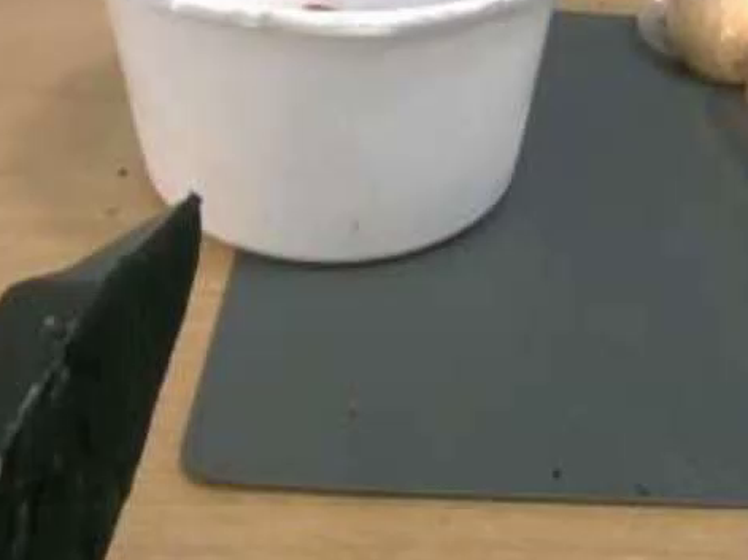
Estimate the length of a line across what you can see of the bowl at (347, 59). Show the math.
Real size ≈ 18.1 cm
Endpoints: (118, 51), (539, 66)
Apparent size = √((539 - 118)² + (66 - 51)²) = 421 px
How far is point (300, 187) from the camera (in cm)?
31.7
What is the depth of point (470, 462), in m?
0.272
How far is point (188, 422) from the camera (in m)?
0.275
